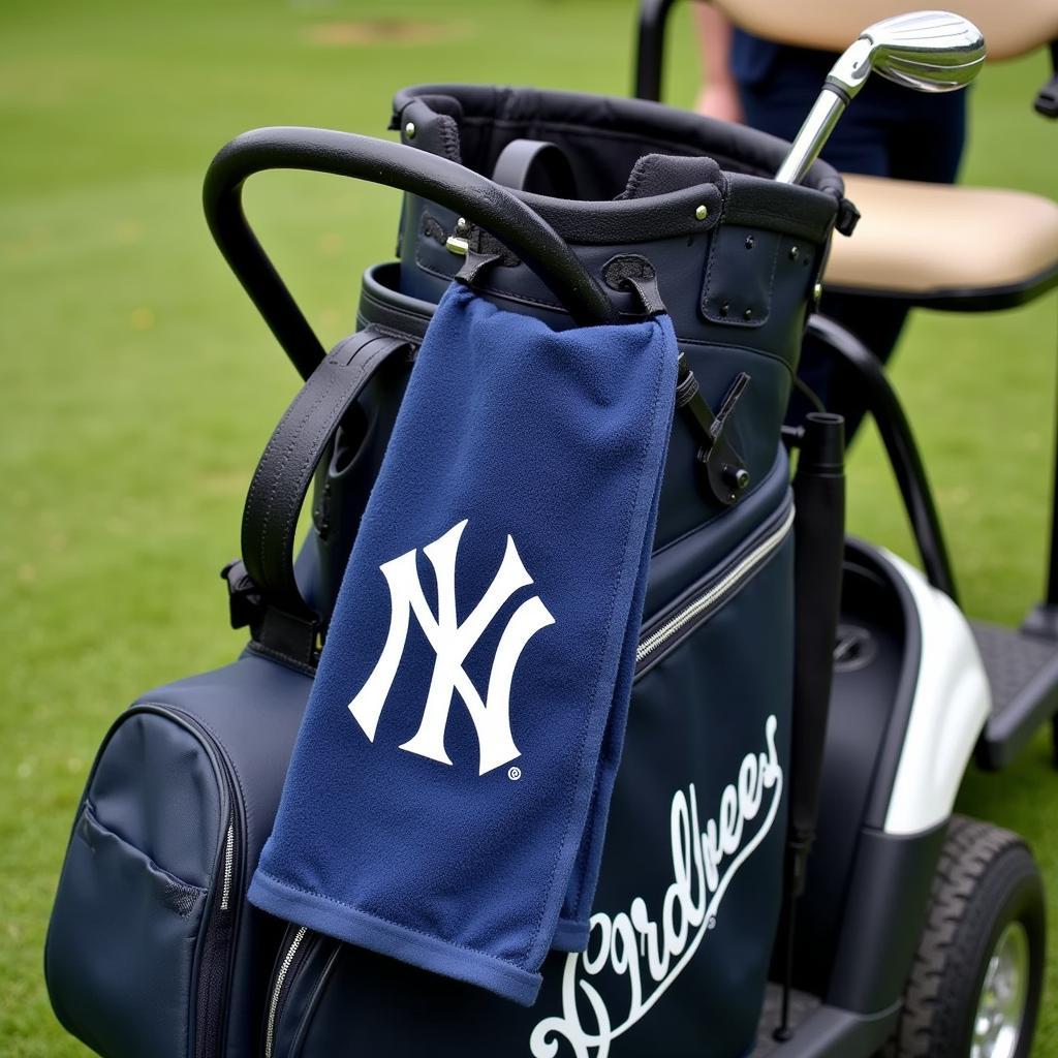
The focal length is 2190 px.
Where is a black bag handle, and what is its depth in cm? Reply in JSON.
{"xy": [390, 174], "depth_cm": 117.5}
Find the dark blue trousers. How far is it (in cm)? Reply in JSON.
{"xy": [862, 149], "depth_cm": 196.7}
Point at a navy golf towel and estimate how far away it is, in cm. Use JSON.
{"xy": [483, 654], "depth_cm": 118.0}
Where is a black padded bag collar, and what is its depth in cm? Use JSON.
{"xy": [620, 158], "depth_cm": 147.7}
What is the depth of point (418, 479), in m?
1.191
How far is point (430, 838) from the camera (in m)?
1.175
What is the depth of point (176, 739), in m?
1.237
